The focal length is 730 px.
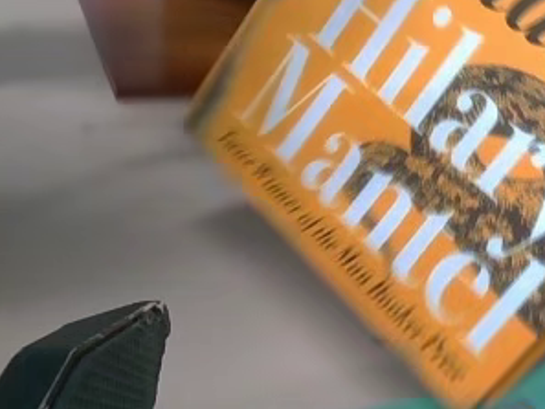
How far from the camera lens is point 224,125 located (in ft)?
1.086

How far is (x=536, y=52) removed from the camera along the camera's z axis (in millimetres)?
258

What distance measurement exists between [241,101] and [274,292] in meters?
0.087

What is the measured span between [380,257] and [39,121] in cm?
23.0

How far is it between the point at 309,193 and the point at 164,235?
0.085m

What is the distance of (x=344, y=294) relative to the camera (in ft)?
0.946

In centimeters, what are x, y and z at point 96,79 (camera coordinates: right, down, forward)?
(-10.9, -7.7, 47.0)

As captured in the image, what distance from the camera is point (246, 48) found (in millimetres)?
329

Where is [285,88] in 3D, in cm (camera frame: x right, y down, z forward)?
(0.6, -5.0, 31.6)

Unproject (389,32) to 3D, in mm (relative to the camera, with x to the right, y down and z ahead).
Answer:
(47, -69, 291)

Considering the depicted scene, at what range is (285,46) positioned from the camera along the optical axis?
12.51 inches

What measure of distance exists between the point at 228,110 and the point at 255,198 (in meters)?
0.044

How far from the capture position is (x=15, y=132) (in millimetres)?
407

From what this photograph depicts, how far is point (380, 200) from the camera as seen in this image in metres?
0.286

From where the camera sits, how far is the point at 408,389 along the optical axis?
0.968ft

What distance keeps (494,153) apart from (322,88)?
0.264ft

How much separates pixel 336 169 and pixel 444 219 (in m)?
0.052

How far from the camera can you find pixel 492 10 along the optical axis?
0.269 m
